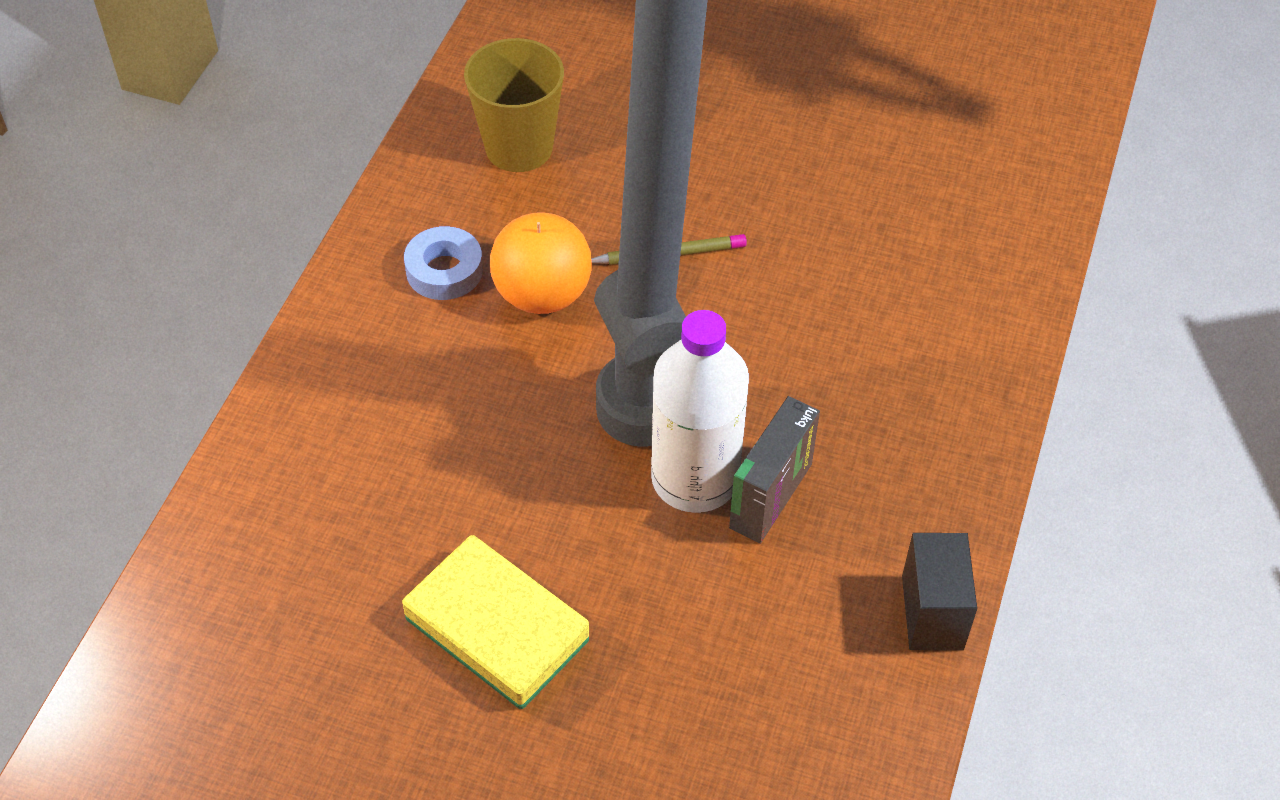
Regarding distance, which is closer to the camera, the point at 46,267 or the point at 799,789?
the point at 799,789

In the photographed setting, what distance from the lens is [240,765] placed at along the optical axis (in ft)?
3.950

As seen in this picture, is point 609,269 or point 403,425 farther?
point 609,269

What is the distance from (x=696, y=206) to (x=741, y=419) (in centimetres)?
30.8

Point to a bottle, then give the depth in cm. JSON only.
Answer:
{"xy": [698, 416], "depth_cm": 122.8}

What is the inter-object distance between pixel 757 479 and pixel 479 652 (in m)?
0.230

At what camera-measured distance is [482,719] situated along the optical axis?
122.6cm

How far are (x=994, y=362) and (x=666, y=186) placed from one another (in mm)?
388

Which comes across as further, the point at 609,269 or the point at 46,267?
the point at 46,267

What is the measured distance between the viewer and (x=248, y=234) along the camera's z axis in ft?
8.878

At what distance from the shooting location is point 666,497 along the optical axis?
1327 millimetres

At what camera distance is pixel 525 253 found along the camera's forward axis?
1.384m

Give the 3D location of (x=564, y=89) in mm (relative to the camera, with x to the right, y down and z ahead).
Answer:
(-68, -279, 1593)

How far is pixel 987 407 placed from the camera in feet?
4.551

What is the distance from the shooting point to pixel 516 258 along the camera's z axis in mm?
1386

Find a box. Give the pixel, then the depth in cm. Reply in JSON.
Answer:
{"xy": [773, 469], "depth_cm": 126.4}

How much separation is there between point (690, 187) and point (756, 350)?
184 mm

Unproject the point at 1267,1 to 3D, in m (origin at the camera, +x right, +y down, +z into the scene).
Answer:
(1.075, -0.683, 3.037)

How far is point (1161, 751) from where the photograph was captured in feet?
7.253
